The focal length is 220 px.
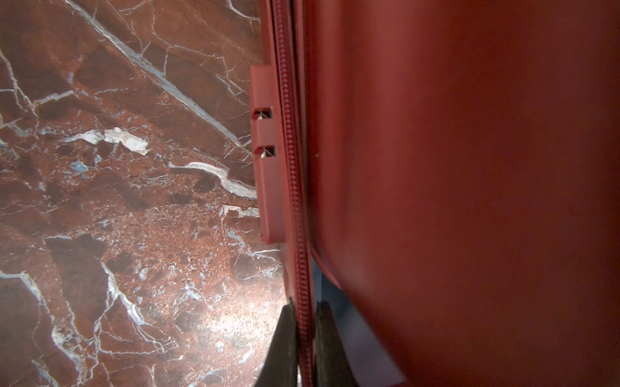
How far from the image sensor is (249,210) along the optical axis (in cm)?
19.5

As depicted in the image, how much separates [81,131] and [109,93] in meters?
0.04

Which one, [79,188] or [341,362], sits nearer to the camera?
[341,362]

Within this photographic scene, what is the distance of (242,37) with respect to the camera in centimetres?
20.0

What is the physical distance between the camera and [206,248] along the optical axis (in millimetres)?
185

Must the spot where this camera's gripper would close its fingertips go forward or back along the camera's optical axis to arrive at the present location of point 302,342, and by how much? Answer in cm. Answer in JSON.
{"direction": "back", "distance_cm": 1.9}

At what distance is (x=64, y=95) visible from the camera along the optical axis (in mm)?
165

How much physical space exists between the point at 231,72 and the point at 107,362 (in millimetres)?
240

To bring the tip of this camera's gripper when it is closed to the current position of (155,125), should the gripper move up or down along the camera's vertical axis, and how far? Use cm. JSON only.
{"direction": "up", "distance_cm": 10.3}

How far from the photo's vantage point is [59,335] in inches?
6.24

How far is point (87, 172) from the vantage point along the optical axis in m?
0.17

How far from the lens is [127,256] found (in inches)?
6.73

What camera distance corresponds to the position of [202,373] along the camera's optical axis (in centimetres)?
18.0

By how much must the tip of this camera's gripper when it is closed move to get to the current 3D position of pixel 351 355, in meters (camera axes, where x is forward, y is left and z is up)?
(0.081, -0.035, -0.073)

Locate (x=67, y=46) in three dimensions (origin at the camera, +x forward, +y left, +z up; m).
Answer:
(0.167, 0.186, 0.106)

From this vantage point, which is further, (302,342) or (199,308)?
(199,308)

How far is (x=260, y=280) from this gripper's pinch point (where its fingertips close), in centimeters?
11.1

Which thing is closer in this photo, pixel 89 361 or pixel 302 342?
pixel 302 342

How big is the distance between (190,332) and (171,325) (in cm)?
1.5

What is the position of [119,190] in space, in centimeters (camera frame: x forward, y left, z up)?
(17.1, 15.0, 0.2)

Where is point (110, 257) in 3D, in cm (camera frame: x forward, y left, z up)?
(16.8, 15.4, -4.7)

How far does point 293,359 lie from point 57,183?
0.21 m

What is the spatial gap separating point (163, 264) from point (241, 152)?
10.8 centimetres

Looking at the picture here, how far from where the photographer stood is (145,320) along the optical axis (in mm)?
172

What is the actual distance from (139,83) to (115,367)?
21.1cm
